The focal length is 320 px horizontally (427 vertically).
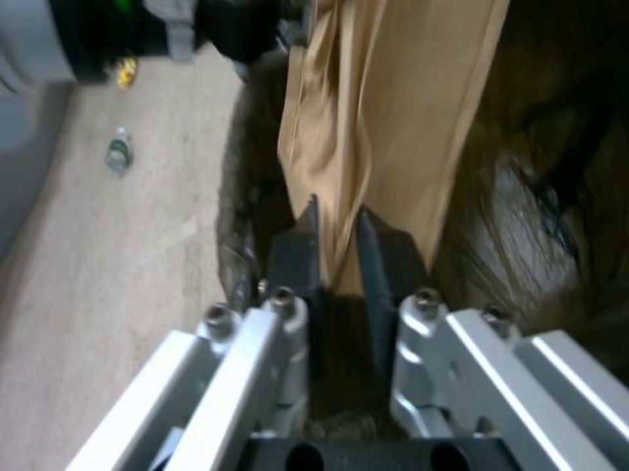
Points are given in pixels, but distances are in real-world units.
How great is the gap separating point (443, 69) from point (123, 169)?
119.9cm

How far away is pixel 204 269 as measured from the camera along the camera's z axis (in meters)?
0.749

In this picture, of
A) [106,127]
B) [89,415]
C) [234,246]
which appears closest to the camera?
[234,246]

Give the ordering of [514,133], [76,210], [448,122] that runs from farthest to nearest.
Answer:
[76,210], [514,133], [448,122]

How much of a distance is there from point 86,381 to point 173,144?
573 mm

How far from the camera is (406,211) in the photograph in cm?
14.5

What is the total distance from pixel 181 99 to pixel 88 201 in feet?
1.353

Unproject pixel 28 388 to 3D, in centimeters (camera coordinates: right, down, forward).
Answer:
(-71.8, 28.4, 79.1)

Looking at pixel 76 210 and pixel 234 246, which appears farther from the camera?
pixel 76 210

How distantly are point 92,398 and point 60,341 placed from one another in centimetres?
22.4

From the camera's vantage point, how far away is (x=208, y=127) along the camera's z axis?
39.68 inches

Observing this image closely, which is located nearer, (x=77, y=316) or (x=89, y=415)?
(x=89, y=415)

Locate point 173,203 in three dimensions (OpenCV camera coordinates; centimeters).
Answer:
(-40.5, -7.3, 90.5)

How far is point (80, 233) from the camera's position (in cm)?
101.4

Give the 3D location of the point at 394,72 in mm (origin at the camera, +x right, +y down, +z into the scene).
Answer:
(32, -51, 131)

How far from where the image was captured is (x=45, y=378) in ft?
2.573

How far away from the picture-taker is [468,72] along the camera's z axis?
0.134 metres

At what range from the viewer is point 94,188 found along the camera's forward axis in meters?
1.107

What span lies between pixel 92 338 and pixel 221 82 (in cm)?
70.8

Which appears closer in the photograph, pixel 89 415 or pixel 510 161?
pixel 510 161

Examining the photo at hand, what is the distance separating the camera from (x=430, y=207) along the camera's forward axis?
0.145m

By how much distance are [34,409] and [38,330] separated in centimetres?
19.9

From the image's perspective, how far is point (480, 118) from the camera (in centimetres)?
34.6
